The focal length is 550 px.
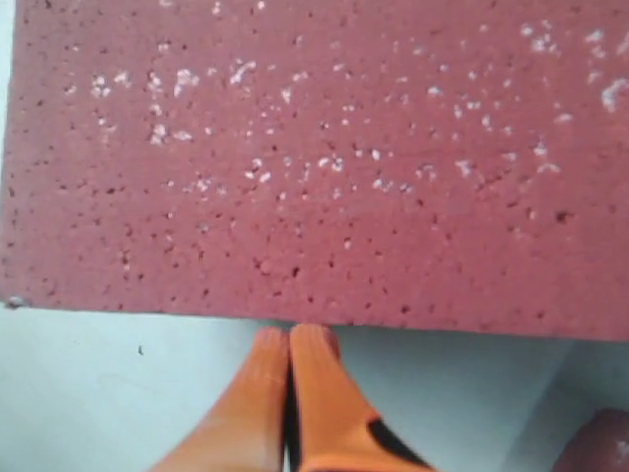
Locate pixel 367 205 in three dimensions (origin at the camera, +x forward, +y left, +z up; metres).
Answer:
(0.127, -0.012, 0.007)

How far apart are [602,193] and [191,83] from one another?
0.325ft

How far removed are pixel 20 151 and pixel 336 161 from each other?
0.093 meters

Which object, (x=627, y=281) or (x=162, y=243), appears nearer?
(x=627, y=281)

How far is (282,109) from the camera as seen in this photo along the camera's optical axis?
135 mm

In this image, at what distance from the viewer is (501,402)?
0.682 feet

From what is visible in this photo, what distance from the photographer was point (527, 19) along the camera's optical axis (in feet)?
0.396

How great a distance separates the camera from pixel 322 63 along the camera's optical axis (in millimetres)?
133

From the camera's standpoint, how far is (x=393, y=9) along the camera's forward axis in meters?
0.129

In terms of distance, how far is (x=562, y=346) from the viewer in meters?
0.204

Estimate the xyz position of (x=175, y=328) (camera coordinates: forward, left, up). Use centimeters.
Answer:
(24.6, 6.2, -4.1)

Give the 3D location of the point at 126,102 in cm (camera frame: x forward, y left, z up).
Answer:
(14.7, 5.1, 3.6)

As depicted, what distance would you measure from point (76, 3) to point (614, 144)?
0.465 feet

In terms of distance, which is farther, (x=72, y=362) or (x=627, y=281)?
(x=72, y=362)

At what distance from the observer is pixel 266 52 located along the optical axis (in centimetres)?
13.7

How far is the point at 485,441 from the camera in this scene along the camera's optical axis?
0.208 m

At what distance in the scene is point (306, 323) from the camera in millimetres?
130

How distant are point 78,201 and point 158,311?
39 millimetres

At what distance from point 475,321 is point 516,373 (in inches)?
3.99

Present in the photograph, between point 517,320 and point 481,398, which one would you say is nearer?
point 517,320

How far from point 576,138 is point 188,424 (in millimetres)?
194

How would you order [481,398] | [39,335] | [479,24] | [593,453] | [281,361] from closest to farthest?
[281,361] < [479,24] < [593,453] < [481,398] < [39,335]

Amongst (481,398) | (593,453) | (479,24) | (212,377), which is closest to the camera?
(479,24)
